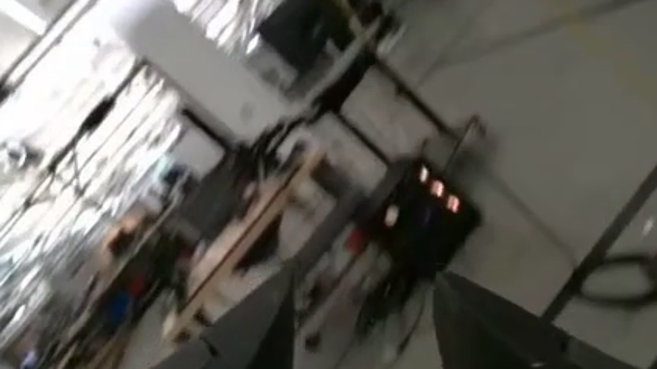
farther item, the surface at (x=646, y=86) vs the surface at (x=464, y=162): surface at (x=464, y=162)
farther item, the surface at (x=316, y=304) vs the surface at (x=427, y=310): surface at (x=316, y=304)
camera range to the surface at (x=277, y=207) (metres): 2.56
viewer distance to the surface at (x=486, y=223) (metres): 2.62
